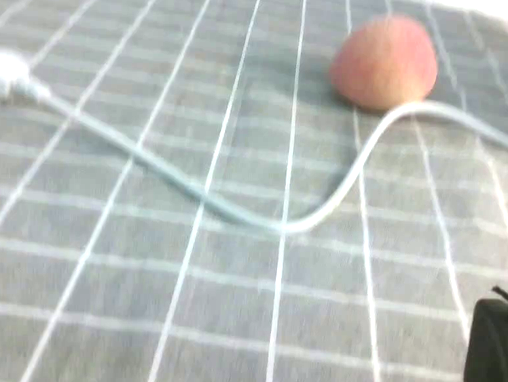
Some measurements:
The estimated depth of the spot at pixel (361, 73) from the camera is 16.2 inches.
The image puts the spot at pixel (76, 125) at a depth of 13.8 inches.
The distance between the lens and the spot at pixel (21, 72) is 14.2 inches.
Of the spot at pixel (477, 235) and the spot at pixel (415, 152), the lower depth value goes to the spot at pixel (477, 235).
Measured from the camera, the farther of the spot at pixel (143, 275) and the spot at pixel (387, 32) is the spot at pixel (387, 32).
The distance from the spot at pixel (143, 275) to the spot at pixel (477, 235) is 8.3 inches.
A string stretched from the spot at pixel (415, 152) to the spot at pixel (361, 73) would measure 2.7 inches.
